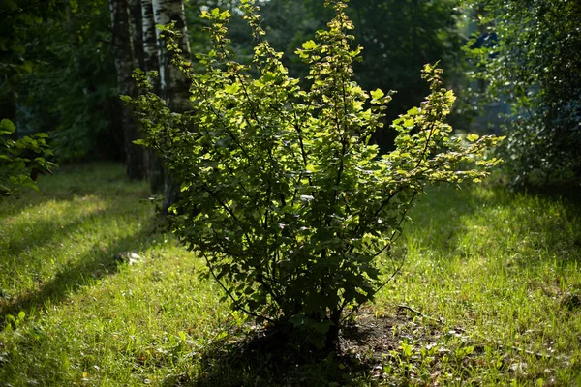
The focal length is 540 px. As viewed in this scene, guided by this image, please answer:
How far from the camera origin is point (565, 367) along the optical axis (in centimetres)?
373

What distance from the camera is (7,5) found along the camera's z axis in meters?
3.74

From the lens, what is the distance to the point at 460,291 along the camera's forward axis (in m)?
5.29

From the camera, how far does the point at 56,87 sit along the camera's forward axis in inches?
770

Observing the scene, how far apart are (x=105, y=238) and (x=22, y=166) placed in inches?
183

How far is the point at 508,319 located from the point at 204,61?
3314 mm

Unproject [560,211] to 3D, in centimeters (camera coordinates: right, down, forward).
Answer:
(393, 26, 783)

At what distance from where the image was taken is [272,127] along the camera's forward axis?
392 centimetres

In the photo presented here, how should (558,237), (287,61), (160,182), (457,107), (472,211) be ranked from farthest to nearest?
(287,61), (457,107), (160,182), (472,211), (558,237)

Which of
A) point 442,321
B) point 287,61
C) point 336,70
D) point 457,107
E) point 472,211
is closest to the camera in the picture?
point 336,70

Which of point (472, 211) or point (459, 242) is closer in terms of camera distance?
point (459, 242)

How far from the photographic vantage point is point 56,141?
18.2 m

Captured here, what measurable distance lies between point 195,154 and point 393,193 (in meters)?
1.56

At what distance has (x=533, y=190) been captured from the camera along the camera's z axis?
32.3 feet

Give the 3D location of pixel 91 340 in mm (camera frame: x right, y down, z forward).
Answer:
(-1773, 1307, 4785)

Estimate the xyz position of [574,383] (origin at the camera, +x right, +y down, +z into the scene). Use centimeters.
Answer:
(186, 125, 351)

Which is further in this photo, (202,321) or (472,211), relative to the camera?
(472,211)

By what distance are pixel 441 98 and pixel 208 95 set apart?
1766mm

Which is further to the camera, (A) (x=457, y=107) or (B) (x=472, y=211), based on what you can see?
(A) (x=457, y=107)

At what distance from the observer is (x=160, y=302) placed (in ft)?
18.5

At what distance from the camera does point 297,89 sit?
13.4 ft

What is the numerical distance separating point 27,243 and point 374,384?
22.0 feet

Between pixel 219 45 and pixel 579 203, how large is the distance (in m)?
6.57
